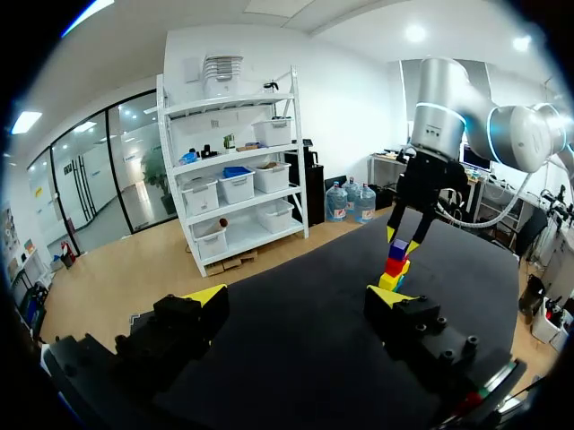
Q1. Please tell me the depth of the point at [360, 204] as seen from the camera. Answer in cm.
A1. It's 207.6 centimetres away.

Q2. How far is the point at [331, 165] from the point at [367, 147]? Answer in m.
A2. The distance is about 0.751 metres.

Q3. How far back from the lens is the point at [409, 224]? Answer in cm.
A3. Roughly 68.6 centimetres from the viewpoint.

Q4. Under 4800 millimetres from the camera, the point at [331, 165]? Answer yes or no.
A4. Yes.

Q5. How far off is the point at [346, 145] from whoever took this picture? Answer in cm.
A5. Estimated at 233.6 centimetres.

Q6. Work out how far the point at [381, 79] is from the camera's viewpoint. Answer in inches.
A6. That's 88.6 inches.

